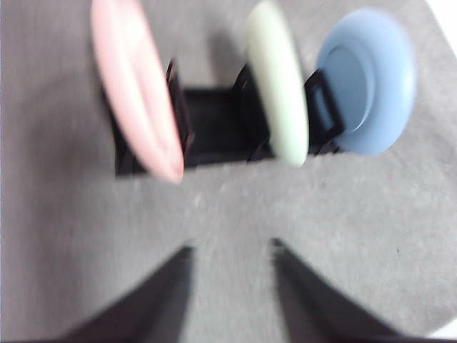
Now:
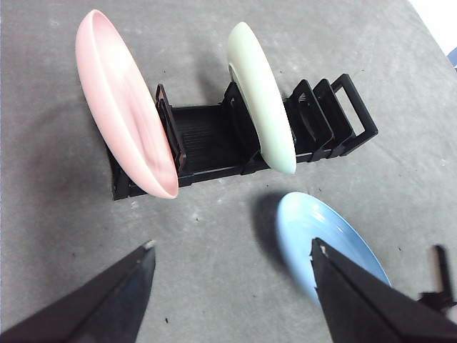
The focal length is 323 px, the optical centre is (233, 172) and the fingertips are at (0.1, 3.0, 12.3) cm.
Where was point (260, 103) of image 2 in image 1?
[277, 87]
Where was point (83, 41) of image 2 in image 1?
[102, 12]
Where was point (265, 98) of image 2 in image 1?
[283, 82]
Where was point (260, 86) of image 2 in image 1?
[279, 70]
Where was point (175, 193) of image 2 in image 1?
[180, 175]
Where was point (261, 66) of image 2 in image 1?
[282, 50]
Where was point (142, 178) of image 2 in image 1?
[151, 156]
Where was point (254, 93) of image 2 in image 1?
[272, 76]
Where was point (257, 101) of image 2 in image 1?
[274, 85]
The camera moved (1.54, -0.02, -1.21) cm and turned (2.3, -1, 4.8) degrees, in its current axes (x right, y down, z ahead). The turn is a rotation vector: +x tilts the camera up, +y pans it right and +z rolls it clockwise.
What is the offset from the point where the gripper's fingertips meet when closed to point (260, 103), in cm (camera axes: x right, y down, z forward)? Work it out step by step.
Match in image 1: (277, 87)
Lens distortion: small
With the camera's turn undone = (277, 87) rotated by (-2.3, 1, -4.8) degrees = (276, 97)
Disparity in x = 276 - 260 = 16 px
Pixels from centre = 276 - 233 = 43 px
Depth = (focal length · move right - pixels from centre · move ahead) / disparity = (323 · 1.54 - 43 · (-1.21)) / 16 = (497.42 - (-52.03)) / 16 = 549.45 / 16 = 34.3 cm
Right of the camera = (x - centre x) · depth / focal length = (260 - 233) · 34.3 / 323 = 2.9 cm
Down from the camera = (y - centre y) · depth / focal length = (103 - 172) · 34.3 / 323 = -7.3 cm
From the fingertips = (right, down, depth) - fingertips = (2.9, -7.3, 34.3) - (0.1, 3.0, 12.3) = (2.8, -10.3, 22.0) cm
Between the fingers? no
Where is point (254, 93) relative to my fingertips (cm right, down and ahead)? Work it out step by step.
Match in image 1: (272, 76)
Lens distortion: small
With the camera's turn undone = (272, 76) rotated by (-2.3, 1, -4.8) degrees = (270, 87)
Disparity in x = 270 - 254 = 16 px
Pixels from centre = 270 - 233 = 37 px
Depth = (focal length · move right - pixels from centre · move ahead) / disparity = (323 · 1.54 - 37 · (-1.21)) / 16 = (497.42 - (-44.77)) / 16 = 542.19 / 16 = 33.9 cm
Right of the camera = (x - centre x) · depth / focal length = (254 - 233) · 33.9 / 323 = 2.2 cm
Down from the camera = (y - centre y) · depth / focal length = (93 - 172) · 33.9 / 323 = -8.3 cm
From the fingertips = (right, down, depth) - fingertips = (2.2, -8.3, 33.9) - (0.1, 3.0, 12.3) = (2.1, -11.3, 21.6) cm
Between the fingers? no
